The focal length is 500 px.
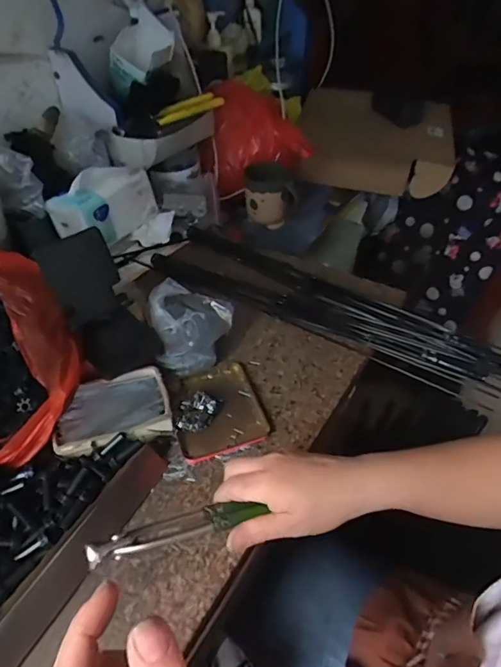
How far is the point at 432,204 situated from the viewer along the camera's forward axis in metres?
1.293

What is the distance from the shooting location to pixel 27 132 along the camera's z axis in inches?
32.71

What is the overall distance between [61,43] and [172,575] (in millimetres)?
838

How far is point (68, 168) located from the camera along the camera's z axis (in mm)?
789

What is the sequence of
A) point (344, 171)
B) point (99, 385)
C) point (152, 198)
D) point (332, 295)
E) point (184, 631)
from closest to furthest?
1. point (184, 631)
2. point (99, 385)
3. point (332, 295)
4. point (152, 198)
5. point (344, 171)

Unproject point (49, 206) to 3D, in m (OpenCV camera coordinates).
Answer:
(-0.303, -0.192, 0.761)

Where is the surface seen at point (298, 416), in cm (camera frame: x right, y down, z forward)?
(5.5, 9.6, 58.6)

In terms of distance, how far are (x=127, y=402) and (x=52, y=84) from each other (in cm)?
60.4

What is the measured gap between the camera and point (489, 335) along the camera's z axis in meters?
1.583

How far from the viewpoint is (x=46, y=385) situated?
524mm

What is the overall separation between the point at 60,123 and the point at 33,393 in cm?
47.9

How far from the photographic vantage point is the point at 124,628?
435mm

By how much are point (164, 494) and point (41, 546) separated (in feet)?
0.401

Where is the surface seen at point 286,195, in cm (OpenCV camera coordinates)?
(6.8, -25.8, 94.0)

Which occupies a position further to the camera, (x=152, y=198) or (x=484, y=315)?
(x=484, y=315)

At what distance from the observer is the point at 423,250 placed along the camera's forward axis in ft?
4.479

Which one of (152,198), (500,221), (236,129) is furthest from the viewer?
(500,221)

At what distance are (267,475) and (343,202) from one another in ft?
2.923

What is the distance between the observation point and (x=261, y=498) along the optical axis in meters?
0.393

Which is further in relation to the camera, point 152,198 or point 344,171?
point 344,171

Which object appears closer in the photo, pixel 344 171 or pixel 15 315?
pixel 15 315

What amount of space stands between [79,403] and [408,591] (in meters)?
0.449

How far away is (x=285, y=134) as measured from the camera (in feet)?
3.093
